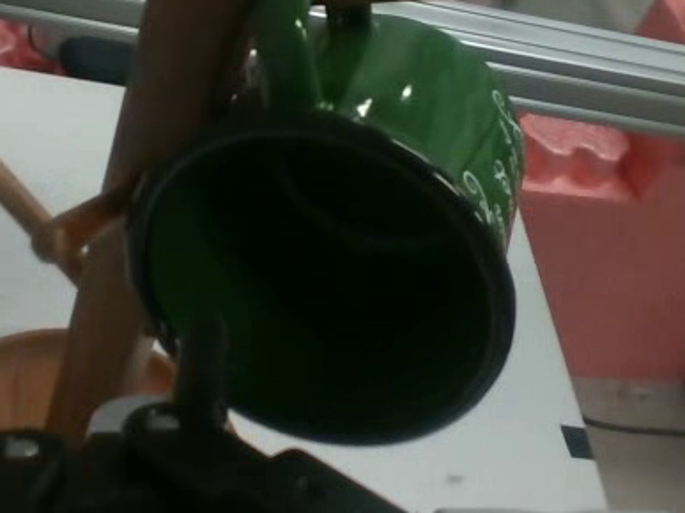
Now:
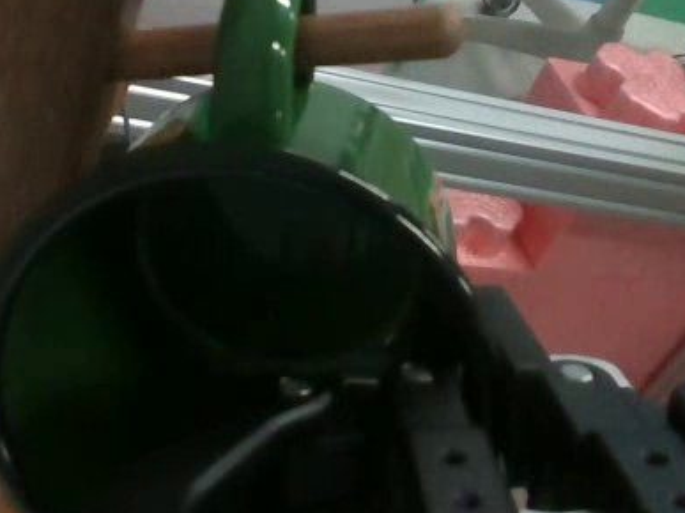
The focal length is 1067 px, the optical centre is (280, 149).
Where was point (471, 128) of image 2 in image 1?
[575, 58]
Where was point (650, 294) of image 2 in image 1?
out of view
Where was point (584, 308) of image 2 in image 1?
out of view
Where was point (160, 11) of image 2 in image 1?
out of view
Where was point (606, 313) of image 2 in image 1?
out of view
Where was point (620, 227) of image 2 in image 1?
out of view
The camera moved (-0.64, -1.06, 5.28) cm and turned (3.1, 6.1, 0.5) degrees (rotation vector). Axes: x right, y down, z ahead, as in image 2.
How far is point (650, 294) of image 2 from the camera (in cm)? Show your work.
Same point in image 1: out of view, so can't triangulate
Estimated depth ≈ 114.4 cm
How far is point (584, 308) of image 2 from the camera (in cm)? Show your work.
Same point in image 1: out of view, so can't triangulate
Estimated depth ≈ 113.6 cm
